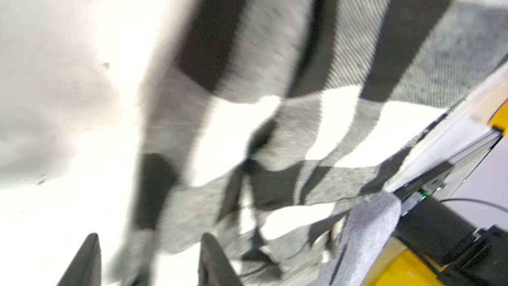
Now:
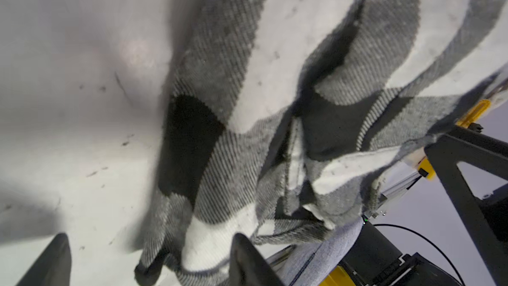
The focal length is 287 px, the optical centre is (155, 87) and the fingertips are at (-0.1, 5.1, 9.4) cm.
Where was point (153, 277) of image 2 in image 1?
out of view
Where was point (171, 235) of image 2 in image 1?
[146, 264]
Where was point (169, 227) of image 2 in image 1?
[144, 257]
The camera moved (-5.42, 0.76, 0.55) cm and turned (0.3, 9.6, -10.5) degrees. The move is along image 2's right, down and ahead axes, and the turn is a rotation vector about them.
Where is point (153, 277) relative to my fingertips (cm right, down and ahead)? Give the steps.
Same point in image 1: out of view, so can't triangulate
Depth by eye ≈ 12.4 cm
Right of the camera ≈ -0.1 cm
Down from the camera ≈ 7.7 cm
Offset = (right, down, depth) - fingertips = (-0.1, 7.7, 12.4) - (-0.1, 5.1, 9.4) = (0.0, 2.6, 3.0) cm
Is that point where the fingertips would close? no
